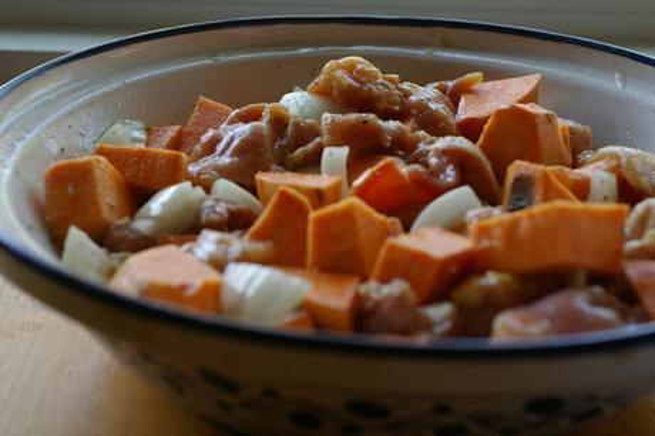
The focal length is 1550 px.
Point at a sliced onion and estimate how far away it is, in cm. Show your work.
Location: (261, 292)
Edges: (224, 289), (304, 297)
Span in pixels = √((304 − 224)² + (297 − 289)²) = 80 px
Actual span ≈ 2.6 cm
Distance from the camera = focal length × actual span / span in pixels = 1550 × 2.6 / 80 = 50.4 cm
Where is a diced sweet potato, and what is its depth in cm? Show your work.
Location: (553, 238)
Edges: (474, 244), (622, 234)
Span in pixels = √((622 − 474)² + (244 − 234)²) = 148 px
Actual span ≈ 5.0 cm
Distance from the camera = focal length × actual span / span in pixels = 1550 × 5.0 / 148 = 52.4 cm
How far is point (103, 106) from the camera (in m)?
0.667
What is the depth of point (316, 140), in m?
0.632
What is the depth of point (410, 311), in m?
0.507
